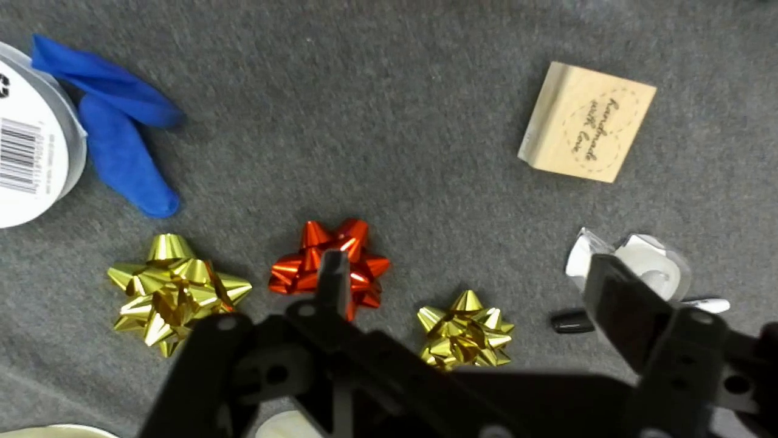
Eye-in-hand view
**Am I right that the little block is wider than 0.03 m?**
yep

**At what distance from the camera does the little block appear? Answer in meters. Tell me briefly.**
Somewhere near 0.223 m.

